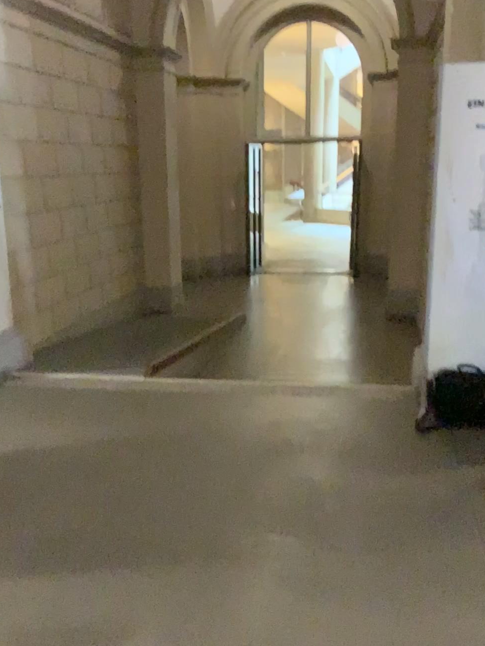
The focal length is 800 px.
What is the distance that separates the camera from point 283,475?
3.84 m

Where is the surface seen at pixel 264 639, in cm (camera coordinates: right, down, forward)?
(7, 100, 247)

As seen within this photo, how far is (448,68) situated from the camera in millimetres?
4357

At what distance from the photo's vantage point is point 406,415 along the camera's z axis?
15.3ft

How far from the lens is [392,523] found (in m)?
3.30

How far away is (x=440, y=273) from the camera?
4.51m

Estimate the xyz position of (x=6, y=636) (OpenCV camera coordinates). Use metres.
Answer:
(-0.75, 1.00, 2.50)

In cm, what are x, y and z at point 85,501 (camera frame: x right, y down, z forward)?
(-71, 80, 355)

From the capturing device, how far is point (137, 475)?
3.86 m

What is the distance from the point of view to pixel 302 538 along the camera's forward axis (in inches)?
125

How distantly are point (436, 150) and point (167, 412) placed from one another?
2129 mm

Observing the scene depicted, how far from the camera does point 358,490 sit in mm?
3649

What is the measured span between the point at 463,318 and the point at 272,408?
123 centimetres

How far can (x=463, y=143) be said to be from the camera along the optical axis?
4.35 metres

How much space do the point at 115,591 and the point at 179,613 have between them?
0.90 ft
